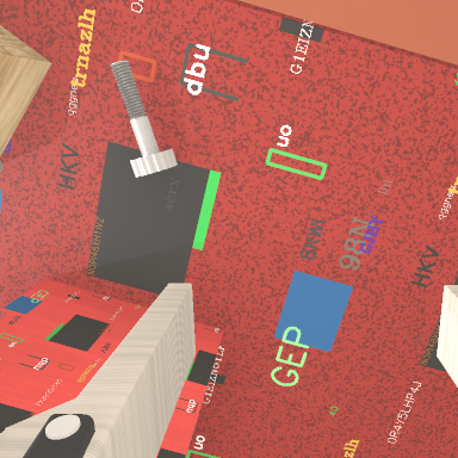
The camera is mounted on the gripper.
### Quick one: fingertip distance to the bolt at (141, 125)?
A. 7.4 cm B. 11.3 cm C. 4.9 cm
B. 11.3 cm

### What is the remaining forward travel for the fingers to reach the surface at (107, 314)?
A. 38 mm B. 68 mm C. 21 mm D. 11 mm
B. 68 mm

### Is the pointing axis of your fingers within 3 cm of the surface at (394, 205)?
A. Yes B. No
B. No

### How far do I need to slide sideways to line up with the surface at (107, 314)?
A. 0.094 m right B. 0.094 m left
B. 0.094 m left

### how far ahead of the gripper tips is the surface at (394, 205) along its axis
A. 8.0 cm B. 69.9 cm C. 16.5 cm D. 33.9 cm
A. 8.0 cm

